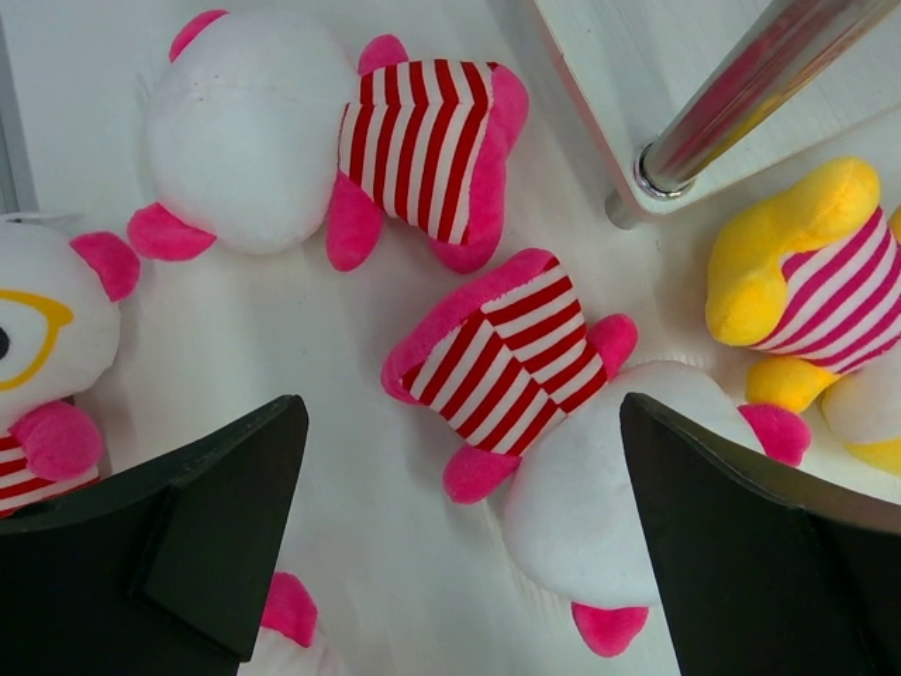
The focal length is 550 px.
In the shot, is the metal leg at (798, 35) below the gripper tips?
No.

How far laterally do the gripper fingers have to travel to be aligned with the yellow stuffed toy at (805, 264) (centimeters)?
From here, 16.2 cm right.

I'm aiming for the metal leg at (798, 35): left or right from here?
Right, I think.

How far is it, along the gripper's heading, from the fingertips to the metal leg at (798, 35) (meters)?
Approximately 0.077 m.

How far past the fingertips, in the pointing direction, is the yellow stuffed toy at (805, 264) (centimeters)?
11.3 cm or so.

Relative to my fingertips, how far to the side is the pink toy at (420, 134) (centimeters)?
Roughly 1.9 cm left for the pink toy at (420, 134).

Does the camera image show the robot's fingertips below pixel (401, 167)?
Yes.

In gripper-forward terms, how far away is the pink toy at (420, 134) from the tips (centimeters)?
14.5 cm.

